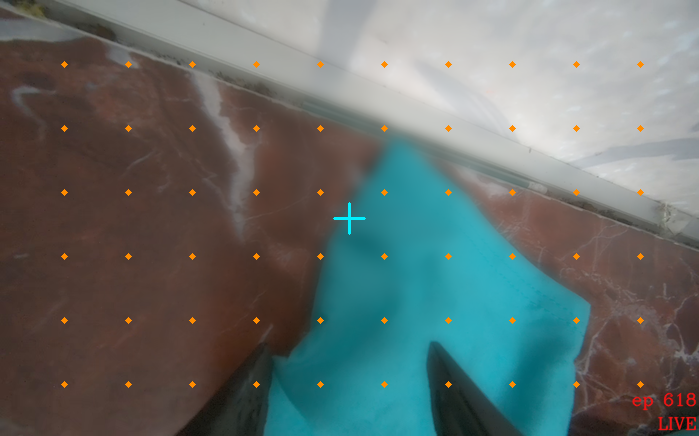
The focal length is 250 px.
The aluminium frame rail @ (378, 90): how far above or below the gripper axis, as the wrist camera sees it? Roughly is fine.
up: 9 cm
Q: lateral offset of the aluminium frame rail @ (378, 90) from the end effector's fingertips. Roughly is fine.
right: 2 cm
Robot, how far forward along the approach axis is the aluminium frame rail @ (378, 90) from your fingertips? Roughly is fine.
10 cm
